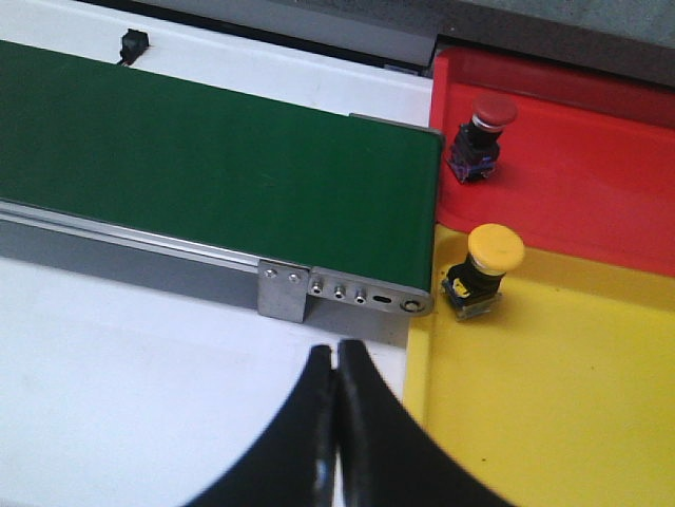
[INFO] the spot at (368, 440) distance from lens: 0.075 metres
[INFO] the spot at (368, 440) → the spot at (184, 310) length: 0.322 metres
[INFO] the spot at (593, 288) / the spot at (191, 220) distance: 0.313 metres
